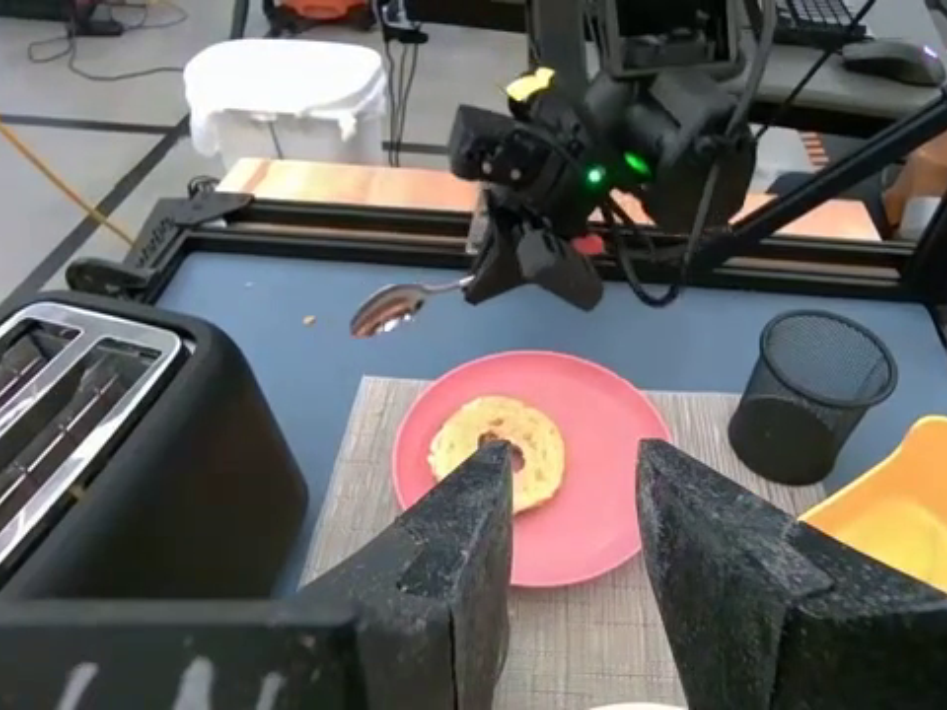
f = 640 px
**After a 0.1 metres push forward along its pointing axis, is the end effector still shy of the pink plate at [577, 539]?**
Yes.

